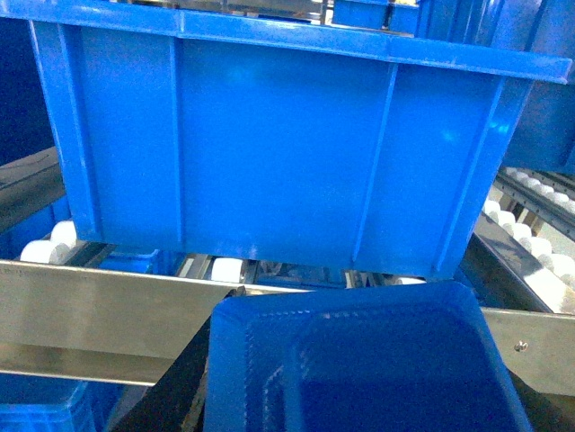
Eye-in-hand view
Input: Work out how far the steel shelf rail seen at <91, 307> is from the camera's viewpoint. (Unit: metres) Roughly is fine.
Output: ~0.23 metres
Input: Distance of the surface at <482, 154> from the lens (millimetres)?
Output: ~249 millimetres
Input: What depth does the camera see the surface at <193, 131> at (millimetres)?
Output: ~241 millimetres
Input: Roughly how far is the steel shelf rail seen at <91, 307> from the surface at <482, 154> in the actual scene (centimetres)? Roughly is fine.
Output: ~28 centimetres
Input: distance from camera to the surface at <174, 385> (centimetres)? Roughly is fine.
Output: ~7 centimetres
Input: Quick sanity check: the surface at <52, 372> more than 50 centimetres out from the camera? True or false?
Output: false
